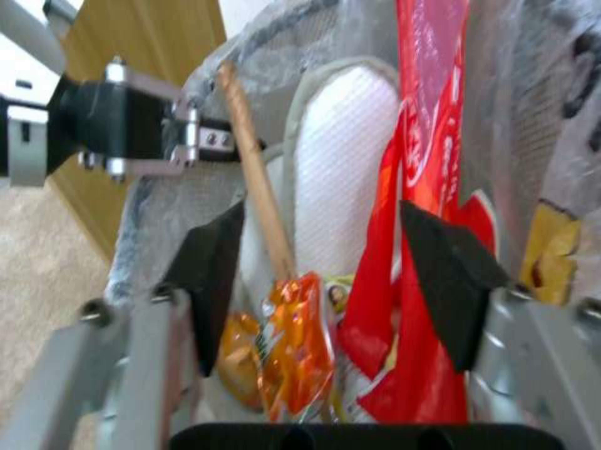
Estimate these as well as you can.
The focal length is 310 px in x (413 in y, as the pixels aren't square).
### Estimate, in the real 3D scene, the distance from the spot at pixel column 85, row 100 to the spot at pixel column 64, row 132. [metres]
0.019 metres

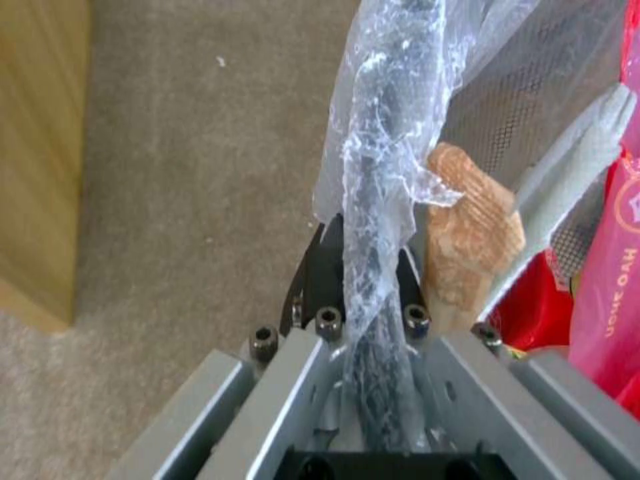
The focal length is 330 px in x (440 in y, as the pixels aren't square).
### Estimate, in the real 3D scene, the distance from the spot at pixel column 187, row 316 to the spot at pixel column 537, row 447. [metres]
0.357 metres

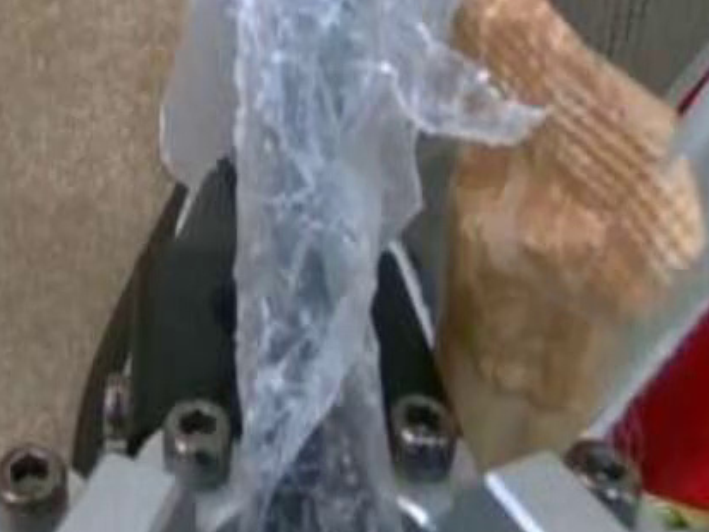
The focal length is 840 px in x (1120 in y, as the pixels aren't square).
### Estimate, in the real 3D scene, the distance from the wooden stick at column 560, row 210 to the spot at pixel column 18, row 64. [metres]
0.361 metres

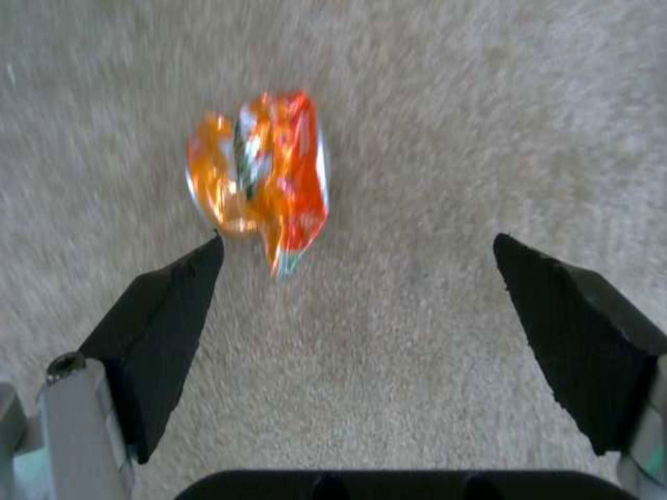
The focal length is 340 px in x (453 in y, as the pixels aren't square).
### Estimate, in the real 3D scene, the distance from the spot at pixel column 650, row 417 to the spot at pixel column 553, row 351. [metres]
0.025 metres

